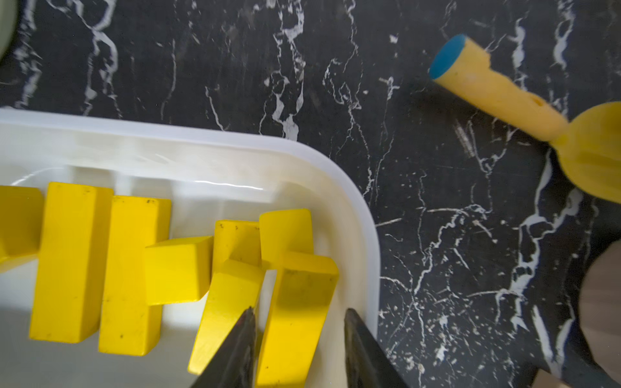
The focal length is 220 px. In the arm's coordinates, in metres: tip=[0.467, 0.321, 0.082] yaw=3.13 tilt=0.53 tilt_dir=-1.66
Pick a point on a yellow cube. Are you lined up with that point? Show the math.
Yellow cube: at (307, 278)
Going straight down, the gripper lands at: (301, 304)
Error right in the image ~ 0.003 m
Error up in the image ~ 0.014 m
Image right, in the arm's axes = (cos(yaw), sin(yaw)) = (cos(3.13), sin(3.13)) = (-1.000, 0.012)
Image up, in the arm's axes = (-sin(yaw), cos(yaw)) = (-0.012, -1.000)
Move = error right * image right + error up * image up = 0.003 * (-1.000, 0.012) + 0.014 * (-0.012, -1.000) = (-0.003, -0.014) m
Goal = tip + move = (0.467, 0.321) + (-0.003, -0.014) = (0.464, 0.307) m
Length of the move = sqrt((-0.003)**2 + (-0.014)**2) = 0.014 m
Lined up (within 0.02 m)? 0.014 < 0.02, so yes
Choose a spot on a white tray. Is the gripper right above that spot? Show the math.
White tray: at (225, 175)
Going straight down, the gripper lands at: (301, 304)
Error right in the image ~ -0.050 m
Error up in the image ~ 0.066 m
Image right, in the arm's axes = (cos(yaw), sin(yaw)) = (cos(3.13), sin(3.13)) = (-1.000, 0.012)
Image up, in the arm's axes = (-sin(yaw), cos(yaw)) = (-0.012, -1.000)
Move = error right * image right + error up * image up = -0.050 * (-1.000, 0.012) + 0.066 * (-0.012, -1.000) = (0.049, -0.067) m
Goal = tip + move = (0.467, 0.321) + (0.049, -0.067) = (0.516, 0.254) m
Length of the move = sqrt(0.049**2 + (-0.067)**2) = 0.083 m
Lined up (within 0.02 m)? 0.083 >= 0.02, so no
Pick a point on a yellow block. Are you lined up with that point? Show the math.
Yellow block: at (76, 220)
Going straight down, the gripper lands at: (301, 304)
Error right in the image ~ -0.136 m
Error up in the image ~ 0.038 m
Image right, in the arm's axes = (cos(yaw), sin(yaw)) = (cos(3.13), sin(3.13)) = (-1.000, 0.012)
Image up, in the arm's axes = (-sin(yaw), cos(yaw)) = (-0.012, -1.000)
Move = error right * image right + error up * image up = -0.136 * (-1.000, 0.012) + 0.038 * (-0.012, -1.000) = (0.136, -0.040) m
Goal = tip + move = (0.467, 0.321) + (0.136, -0.040) = (0.603, 0.281) m
Length of the move = sqrt(0.136**2 + (-0.040)**2) = 0.142 m
Lined up (within 0.02 m)? 0.142 >= 0.02, so no
